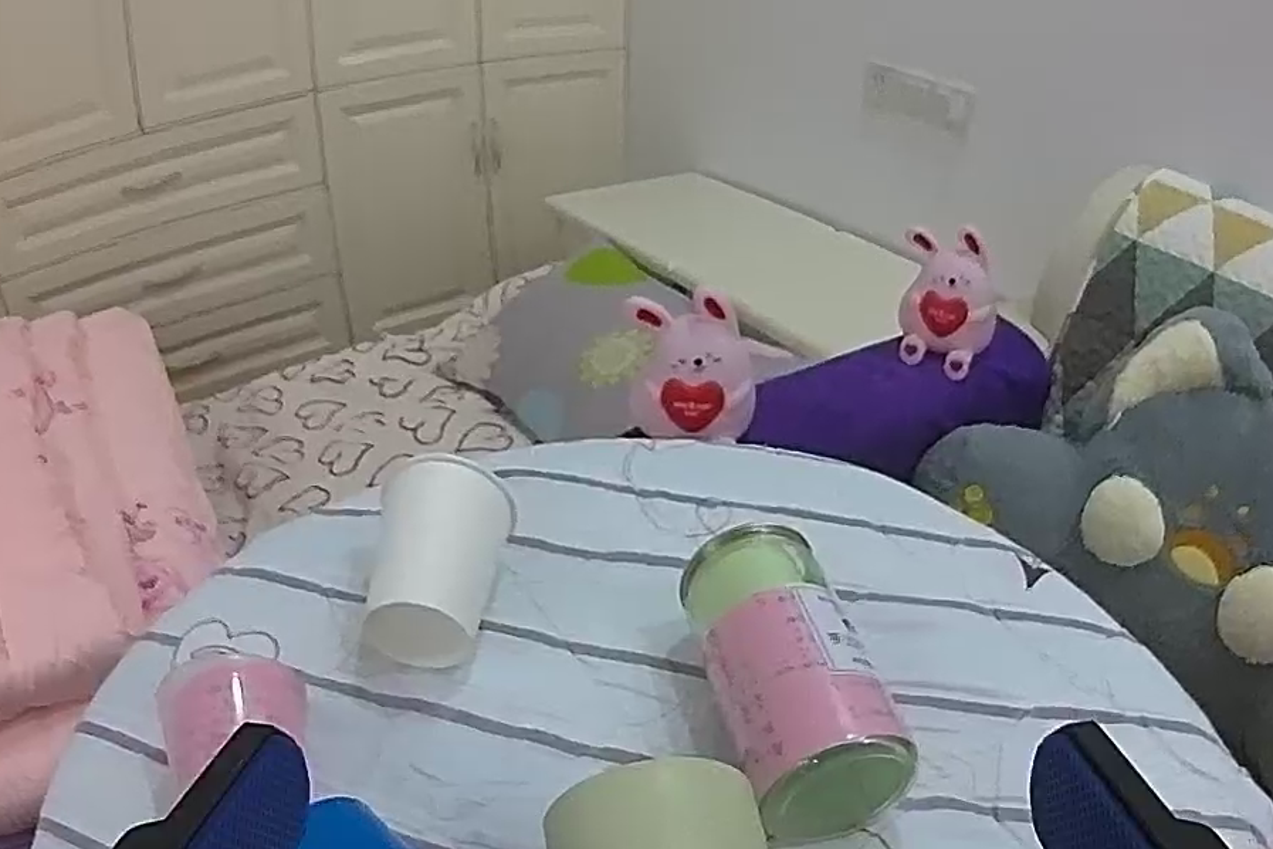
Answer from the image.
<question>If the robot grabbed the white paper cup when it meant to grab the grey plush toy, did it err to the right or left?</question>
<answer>left</answer>
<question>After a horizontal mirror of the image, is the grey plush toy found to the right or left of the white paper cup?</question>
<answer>left</answer>
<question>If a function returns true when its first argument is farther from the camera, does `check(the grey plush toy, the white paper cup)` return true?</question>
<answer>yes</answer>
